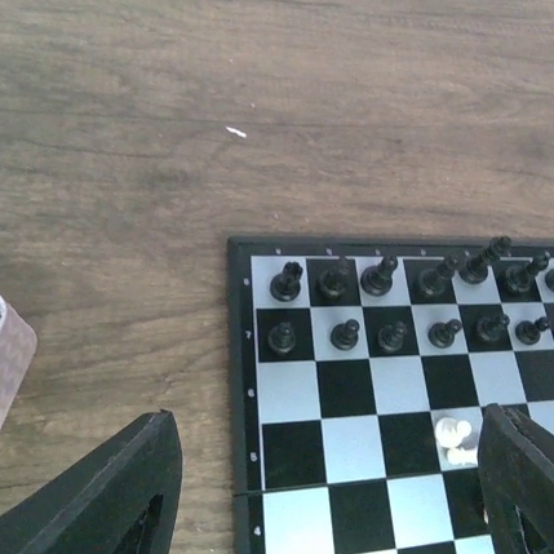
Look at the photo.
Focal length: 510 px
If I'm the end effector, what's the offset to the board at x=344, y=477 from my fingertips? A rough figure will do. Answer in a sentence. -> To bring the fingertips to the board at x=344, y=477, the gripper must move 0 inches to the right, 6 inches down and 5 inches forward.
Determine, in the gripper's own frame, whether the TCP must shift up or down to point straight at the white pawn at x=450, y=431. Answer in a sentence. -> For pointing at the white pawn at x=450, y=431, the required vertical shift in the tool frame is down.
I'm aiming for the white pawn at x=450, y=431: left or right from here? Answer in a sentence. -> The lateral correction needed for the white pawn at x=450, y=431 is to the right.
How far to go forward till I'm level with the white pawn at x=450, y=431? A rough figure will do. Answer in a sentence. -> The forward distance from the fingertips along the gripper's axis to the white pawn at x=450, y=431 is 6 inches.
